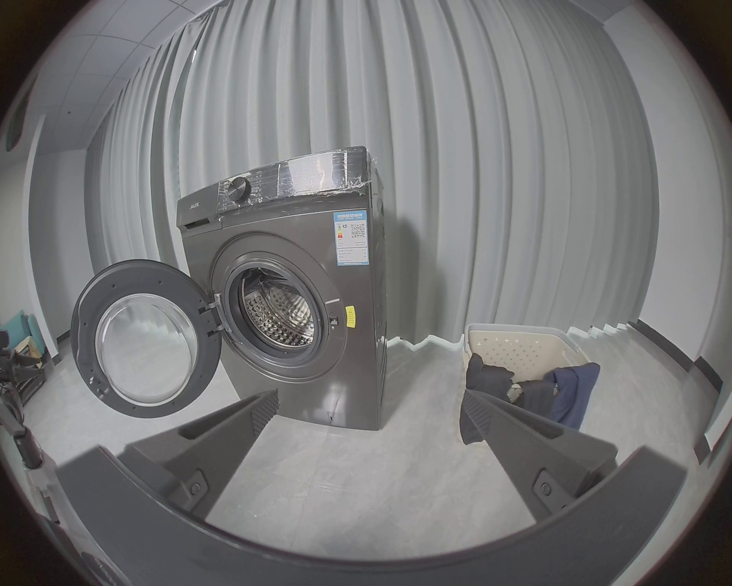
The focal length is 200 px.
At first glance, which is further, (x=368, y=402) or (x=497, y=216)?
(x=497, y=216)

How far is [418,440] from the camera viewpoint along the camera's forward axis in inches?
22.84

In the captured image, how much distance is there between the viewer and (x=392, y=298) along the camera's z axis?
1.033 metres

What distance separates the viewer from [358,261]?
0.410 metres

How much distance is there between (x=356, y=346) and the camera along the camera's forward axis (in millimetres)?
485

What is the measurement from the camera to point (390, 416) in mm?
689

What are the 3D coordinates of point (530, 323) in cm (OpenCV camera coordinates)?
(101.5, 19.6, 101.1)

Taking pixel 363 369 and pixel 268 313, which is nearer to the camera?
pixel 363 369

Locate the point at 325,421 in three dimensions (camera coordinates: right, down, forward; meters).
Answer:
(-0.150, 0.469, 0.629)

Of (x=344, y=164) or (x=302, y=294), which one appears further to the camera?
(x=302, y=294)

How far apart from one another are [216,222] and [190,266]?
0.209m

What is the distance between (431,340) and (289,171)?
1.104 meters

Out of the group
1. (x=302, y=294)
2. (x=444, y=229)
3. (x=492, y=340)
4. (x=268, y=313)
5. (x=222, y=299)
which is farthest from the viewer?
(x=444, y=229)

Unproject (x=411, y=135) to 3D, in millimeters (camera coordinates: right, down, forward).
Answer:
(202, -709, 743)

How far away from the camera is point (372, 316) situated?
1.479 ft

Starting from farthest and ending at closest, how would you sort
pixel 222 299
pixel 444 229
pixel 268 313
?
pixel 444 229 > pixel 268 313 > pixel 222 299

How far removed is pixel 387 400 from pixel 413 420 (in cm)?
14.1

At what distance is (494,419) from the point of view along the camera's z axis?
0.071 m

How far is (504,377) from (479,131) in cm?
103.5

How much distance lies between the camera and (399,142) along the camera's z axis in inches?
31.28

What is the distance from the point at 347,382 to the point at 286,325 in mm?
386

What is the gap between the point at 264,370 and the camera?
1.927 feet

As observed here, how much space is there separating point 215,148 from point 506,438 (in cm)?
152.0
